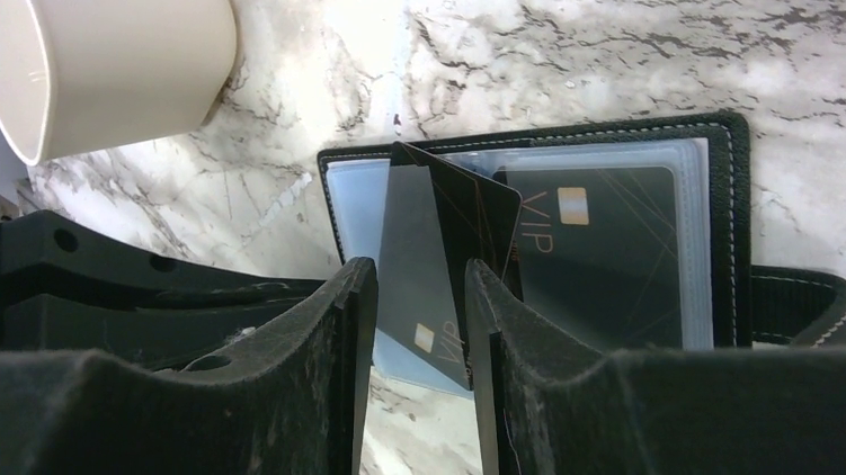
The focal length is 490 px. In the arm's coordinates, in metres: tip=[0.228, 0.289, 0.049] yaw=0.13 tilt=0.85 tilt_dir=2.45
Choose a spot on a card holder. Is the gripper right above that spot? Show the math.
Card holder: pixel (358, 168)
Where the gripper would land: (468, 244)
Gap right in the image ≈ -0.055 m
Gap up in the image ≈ 0.020 m
Image right, in the arm's axes = (cos(yaw), sin(yaw)) = (cos(0.13), sin(0.13)) = (0.992, 0.130)
Image up, in the arm's axes = (-sin(yaw), cos(yaw)) = (-0.130, 0.992)
Move = gap right × image right + gap up × image up = -0.055 × (0.992, 0.130) + 0.020 × (-0.130, 0.992) = (-0.057, 0.013) m
New position = tip + move = (0.228, 0.289) + (-0.057, 0.013) = (0.171, 0.302) m
Length of the move = √((-0.057)² + 0.013²) = 0.058 m
Lined up (within 0.02 m)? 0.058 ≥ 0.02, so no
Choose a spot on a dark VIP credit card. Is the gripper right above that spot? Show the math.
Dark VIP credit card: pixel (594, 271)
Where the gripper would land: (468, 244)
Gap right in the image ≈ 0.043 m
Gap up in the image ≈ 0.000 m
Image right, in the arm's axes = (cos(yaw), sin(yaw)) = (cos(0.13), sin(0.13)) = (0.992, 0.130)
Image up, in the arm's axes = (-sin(yaw), cos(yaw)) = (-0.130, 0.992)
Move = gap right × image right + gap up × image up = 0.043 × (0.992, 0.130) + 0.000 × (-0.130, 0.992) = (0.043, 0.006) m
New position = tip + move = (0.228, 0.289) + (0.043, 0.006) = (0.271, 0.295) m
Length of the move = √(0.043² + 0.006²) = 0.043 m
Lined up (within 0.02 m)? 0.043 ≥ 0.02, so no
